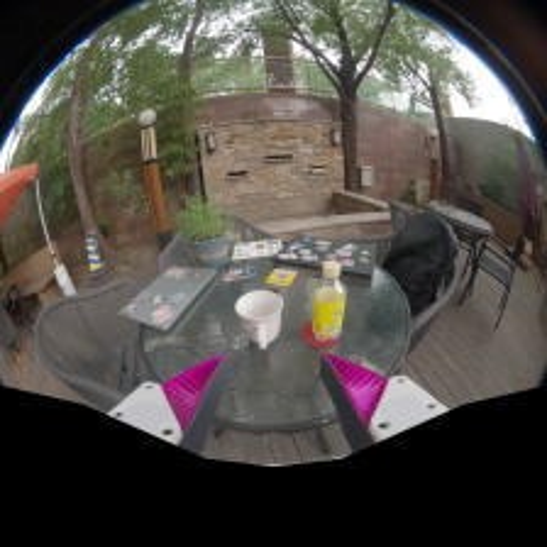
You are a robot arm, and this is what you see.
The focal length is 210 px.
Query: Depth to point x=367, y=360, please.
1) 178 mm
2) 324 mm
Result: 2
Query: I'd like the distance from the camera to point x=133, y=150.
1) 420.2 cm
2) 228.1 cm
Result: 2
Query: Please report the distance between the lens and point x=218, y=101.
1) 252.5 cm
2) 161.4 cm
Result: 1
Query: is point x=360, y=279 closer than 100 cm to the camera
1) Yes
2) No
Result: 1
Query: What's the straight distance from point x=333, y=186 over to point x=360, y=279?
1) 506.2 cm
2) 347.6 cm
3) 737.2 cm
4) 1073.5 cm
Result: 2
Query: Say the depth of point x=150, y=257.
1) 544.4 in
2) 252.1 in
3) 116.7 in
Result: 3
